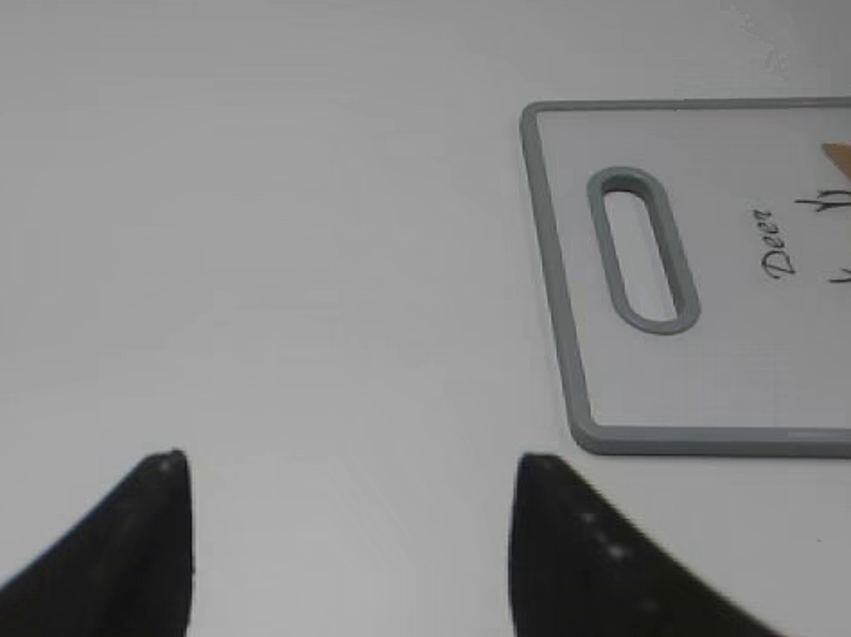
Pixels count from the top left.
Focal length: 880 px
Suppose a grasp at the current spot misses the grey handle. Seen from the camera, which side of the grey handle did the empty grasp land on, right or left?
Answer: Left
If the grey handle were moved to the opposite side of the gripper, would it then be to the left of the gripper from the camera's view?
Answer: Yes
